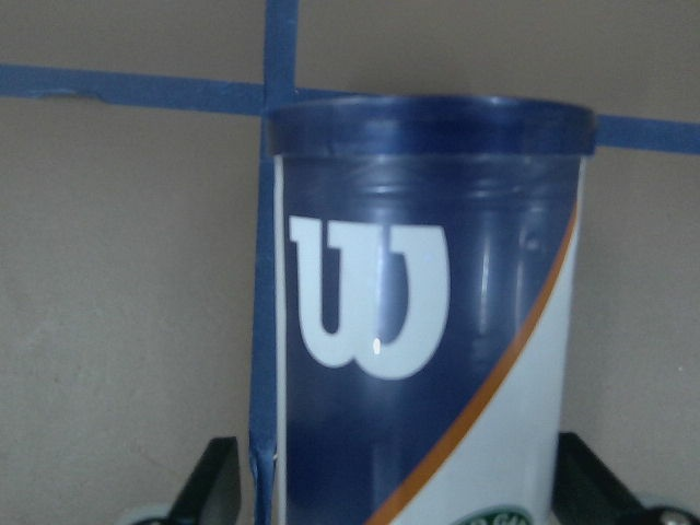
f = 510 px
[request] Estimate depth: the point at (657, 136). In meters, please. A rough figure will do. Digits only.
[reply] 0.16
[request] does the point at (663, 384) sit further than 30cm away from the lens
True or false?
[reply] false
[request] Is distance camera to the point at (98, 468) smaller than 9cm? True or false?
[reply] false
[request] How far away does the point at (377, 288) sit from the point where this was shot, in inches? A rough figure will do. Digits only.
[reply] 4
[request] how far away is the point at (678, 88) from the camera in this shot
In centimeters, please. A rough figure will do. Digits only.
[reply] 16
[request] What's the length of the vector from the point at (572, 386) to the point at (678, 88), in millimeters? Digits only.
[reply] 105
